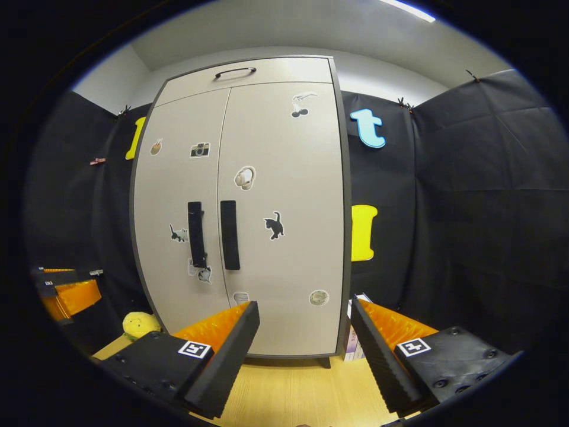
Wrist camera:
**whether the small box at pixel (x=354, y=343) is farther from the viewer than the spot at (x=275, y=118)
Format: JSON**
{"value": true}

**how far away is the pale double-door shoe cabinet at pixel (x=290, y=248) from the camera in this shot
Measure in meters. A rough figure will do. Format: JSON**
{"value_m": 0.36}

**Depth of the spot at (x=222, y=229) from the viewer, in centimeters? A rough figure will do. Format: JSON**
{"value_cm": 34}

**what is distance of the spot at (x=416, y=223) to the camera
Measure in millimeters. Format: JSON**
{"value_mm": 828}

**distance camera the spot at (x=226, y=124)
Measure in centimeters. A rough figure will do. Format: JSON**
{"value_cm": 36}

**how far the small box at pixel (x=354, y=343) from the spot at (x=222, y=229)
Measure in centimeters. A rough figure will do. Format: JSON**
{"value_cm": 53}

